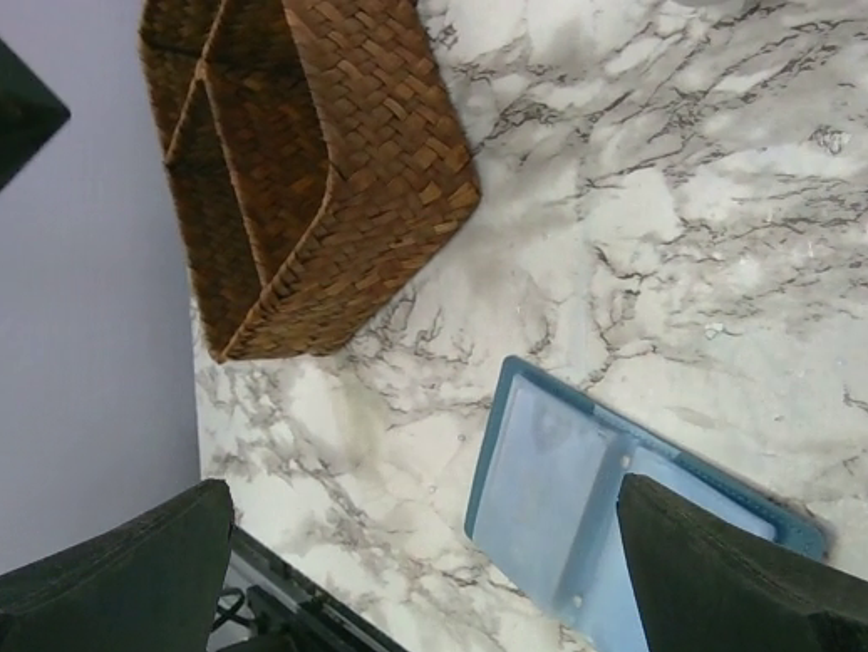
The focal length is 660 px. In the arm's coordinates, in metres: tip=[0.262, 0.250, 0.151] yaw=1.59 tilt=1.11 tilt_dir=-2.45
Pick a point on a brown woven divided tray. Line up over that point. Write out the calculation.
Brown woven divided tray: pixel (265, 87)
Where the gripper would land: (736, 435)
Error right in the image ≈ -0.261 m
Error up in the image ≈ 0.185 m
Image right, in the arm's axes = (cos(yaw), sin(yaw)) = (cos(1.59), sin(1.59)) = (-0.019, 1.000)
Image up, in the arm's axes = (-sin(yaw), cos(yaw)) = (-1.000, -0.019)
Move = error right · image right + error up · image up = -0.261 · (-0.019, 1.000) + 0.185 · (-1.000, -0.019) = (-0.180, -0.265) m
New position = tip + move = (0.262, 0.250) + (-0.180, -0.265) = (0.082, -0.015) m
Distance to move = √((-0.180)² + (-0.265)²) = 0.320 m
Lined up before moving (within 0.02 m)? 0.320 ≥ 0.02, so no
